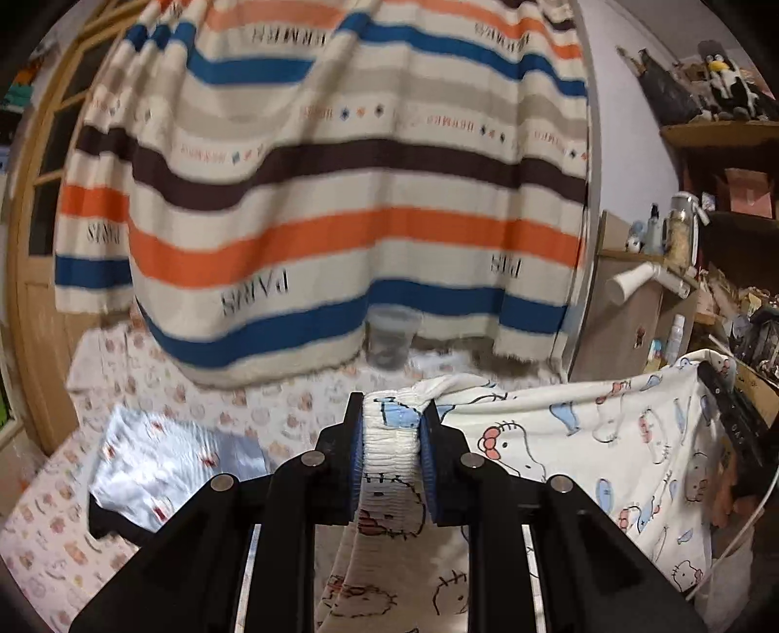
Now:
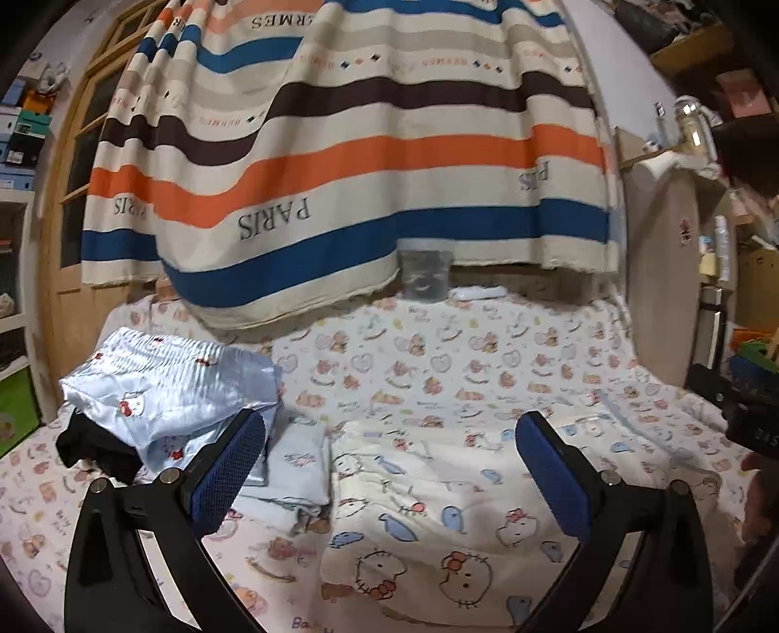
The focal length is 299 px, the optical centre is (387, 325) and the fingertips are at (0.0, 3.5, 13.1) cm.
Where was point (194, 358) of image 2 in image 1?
[199, 456]
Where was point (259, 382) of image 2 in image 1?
[253, 471]
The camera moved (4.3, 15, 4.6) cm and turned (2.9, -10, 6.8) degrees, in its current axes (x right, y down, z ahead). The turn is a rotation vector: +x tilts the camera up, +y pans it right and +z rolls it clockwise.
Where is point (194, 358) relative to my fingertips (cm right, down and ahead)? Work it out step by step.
Same point in image 1: (199, 456)
Lens distortion: too large to triangulate
Depth by eye ≈ 24.2 cm
Right of the camera ≈ -18.6 cm
Down from the camera ≈ 3.2 cm
From the fingertips = (right, down, depth) − fingertips = (-18.6, 3.2, 24.2) − (0.0, 3.5, 13.1) = (-18.6, -0.3, 11.1) cm
Is that point where the fingertips would close? no
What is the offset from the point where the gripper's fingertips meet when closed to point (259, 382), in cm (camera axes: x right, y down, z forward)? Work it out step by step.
Same point in image 1: (253, 471)
Lens distortion: too large to triangulate
Depth by eye ≈ 25.9 cm
Right of the camera ≈ -12.1 cm
Down from the camera ≈ 5.4 cm
From the fingertips = (right, down, depth) − fingertips = (-12.1, 5.4, 25.9) − (0.0, 3.5, 13.1) = (-12.1, 1.9, 12.8) cm
Is that point where the fingertips would close? no
